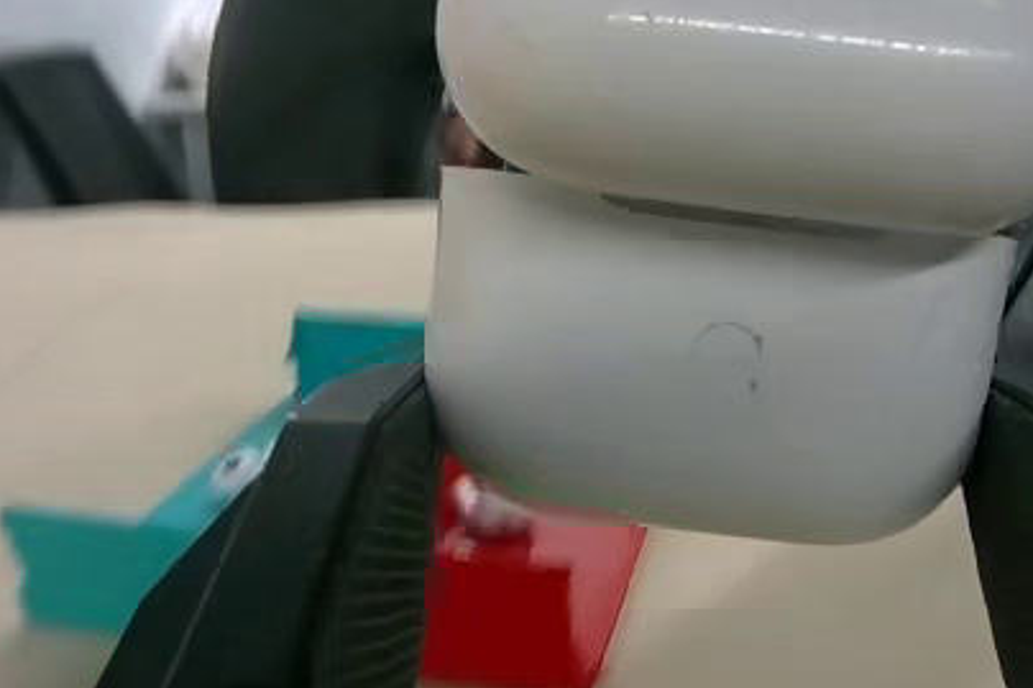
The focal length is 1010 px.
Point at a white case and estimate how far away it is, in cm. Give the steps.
Location: (773, 349)
Edges: (441, 181), (1012, 270)
Size in the image = sqrt((1012 - 441)^2 + (270 - 181)^2) = 578 px
True size ≈ 5.0 cm
Distance = focal length * true size / size in the image = 1010 * 5.0 / 578 = 8.7 cm
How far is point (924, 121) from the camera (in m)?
0.07
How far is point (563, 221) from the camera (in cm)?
8.4
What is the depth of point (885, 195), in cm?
7.7
